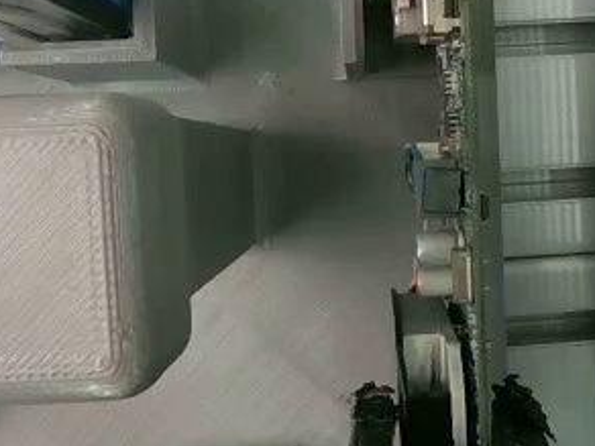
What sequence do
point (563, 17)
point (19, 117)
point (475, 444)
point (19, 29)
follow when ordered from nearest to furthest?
point (19, 117)
point (475, 444)
point (19, 29)
point (563, 17)

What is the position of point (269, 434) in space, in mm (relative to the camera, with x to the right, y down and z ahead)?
(-7, 57, 223)

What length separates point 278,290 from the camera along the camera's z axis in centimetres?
21.9

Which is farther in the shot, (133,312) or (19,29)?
(19,29)

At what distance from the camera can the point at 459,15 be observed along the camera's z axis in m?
0.127

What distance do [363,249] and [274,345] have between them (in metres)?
0.035

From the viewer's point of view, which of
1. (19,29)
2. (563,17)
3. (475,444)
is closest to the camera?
(475,444)

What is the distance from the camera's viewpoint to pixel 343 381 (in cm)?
22.0

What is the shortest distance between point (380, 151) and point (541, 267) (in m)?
0.055

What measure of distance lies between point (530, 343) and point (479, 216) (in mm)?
93

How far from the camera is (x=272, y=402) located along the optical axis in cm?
22.2

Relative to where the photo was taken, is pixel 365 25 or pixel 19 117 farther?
pixel 365 25

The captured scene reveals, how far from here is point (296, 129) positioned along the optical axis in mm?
214

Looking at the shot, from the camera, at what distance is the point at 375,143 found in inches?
8.37

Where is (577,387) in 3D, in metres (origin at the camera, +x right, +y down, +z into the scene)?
(0.077, 0.046, 0.216)

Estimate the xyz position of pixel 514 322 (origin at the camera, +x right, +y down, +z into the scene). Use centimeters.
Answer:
(6.0, 2.8, 21.7)

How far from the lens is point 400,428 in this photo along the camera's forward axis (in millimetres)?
137

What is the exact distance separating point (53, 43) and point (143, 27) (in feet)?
0.065

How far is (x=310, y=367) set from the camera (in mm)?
220

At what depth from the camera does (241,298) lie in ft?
0.722

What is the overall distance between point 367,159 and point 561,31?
63 millimetres

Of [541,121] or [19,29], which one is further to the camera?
[541,121]
